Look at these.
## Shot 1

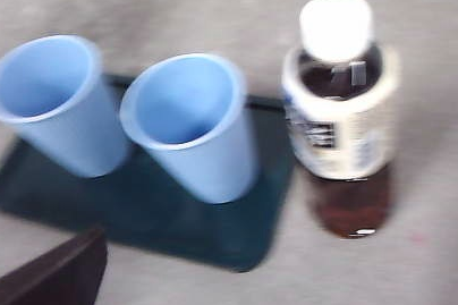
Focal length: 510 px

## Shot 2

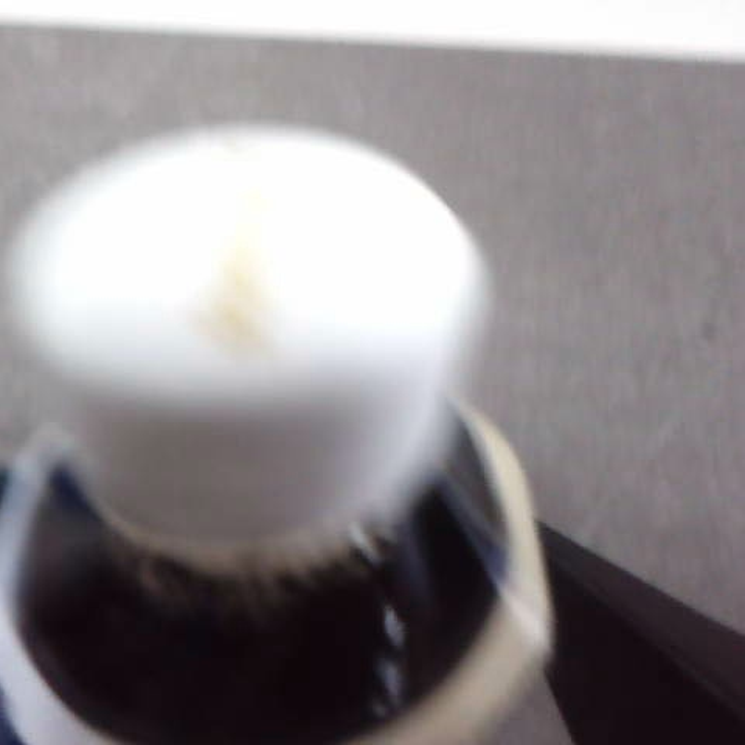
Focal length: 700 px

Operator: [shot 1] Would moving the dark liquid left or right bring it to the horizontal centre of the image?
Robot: left
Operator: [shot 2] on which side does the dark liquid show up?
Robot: left
